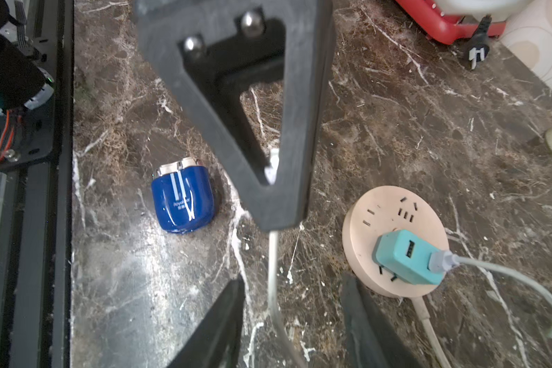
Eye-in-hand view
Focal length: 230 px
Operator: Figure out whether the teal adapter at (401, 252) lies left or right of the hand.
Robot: Right.
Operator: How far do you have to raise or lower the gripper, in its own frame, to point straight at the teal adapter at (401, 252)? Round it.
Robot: Down: 5 centimeters.
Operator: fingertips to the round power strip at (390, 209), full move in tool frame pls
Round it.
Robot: Right: 10 centimeters, down: 7 centimeters, forward: 14 centimeters.
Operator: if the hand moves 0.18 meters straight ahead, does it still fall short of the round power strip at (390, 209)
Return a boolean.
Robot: False
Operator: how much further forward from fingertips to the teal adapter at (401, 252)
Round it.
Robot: 7 centimeters.
